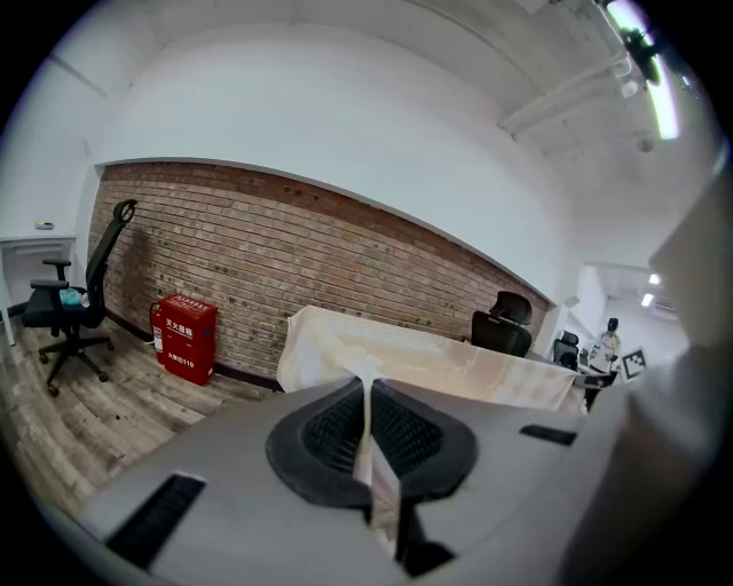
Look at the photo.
> Measure the straight-line distance from the point at <245, 346> to the point at <463, 189>.
1: 100.7 centimetres
2: 361.8 centimetres
3: 190.8 centimetres
3
> Taking 200 centimetres as the threshold, is the point at <417, 230> beyond it from the camera?
1: No
2: Yes
1
> From the camera's viewpoint, is the point at <472, 252> closer in than the point at <463, 189>?
1: No
2: Yes
1
